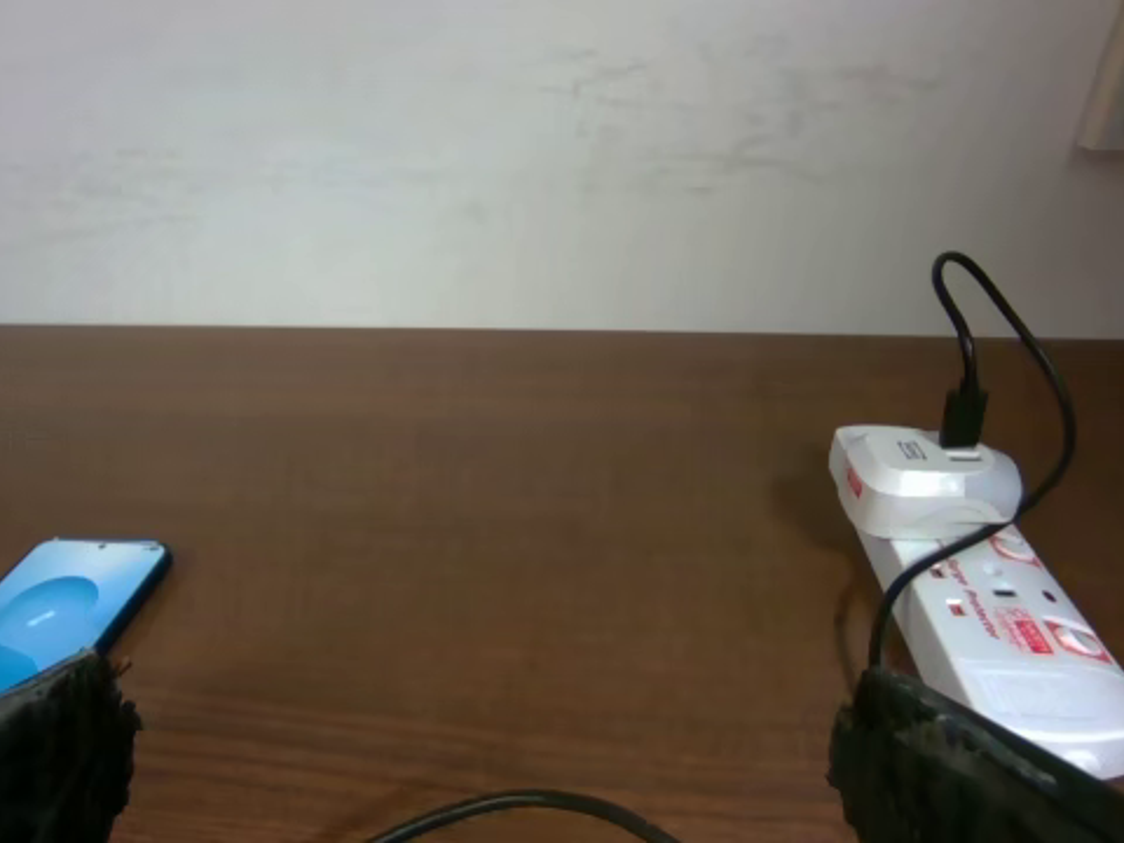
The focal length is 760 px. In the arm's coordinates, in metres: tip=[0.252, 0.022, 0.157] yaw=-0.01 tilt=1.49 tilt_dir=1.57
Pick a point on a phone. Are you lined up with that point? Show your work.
Phone: at (62, 605)
Where the gripper would land, going straight down: below the image
Gap right in the image ≈ -0.207 m
Gap up in the image ≈ 0.194 m
Image right, in the arm's axes = (cos(yaw), sin(yaw)) = (cos(-0.01), sin(-0.01)) = (1.000, -0.010)
Image up, in the arm's axes = (-sin(yaw), cos(yaw)) = (0.010, 1.000)
Move = gap right × image right + gap up × image up = -0.207 × (1.000, -0.010) + 0.194 × (0.010, 1.000) = (-0.205, 0.196) m
New position = tip + move = (0.252, 0.022) + (-0.205, 0.196) = (0.047, 0.218) m
Distance to move = √((-0.205)² + 0.196²) = 0.284 m
Lined up (within 0.02 m)? 0.284 ≥ 0.02, so no
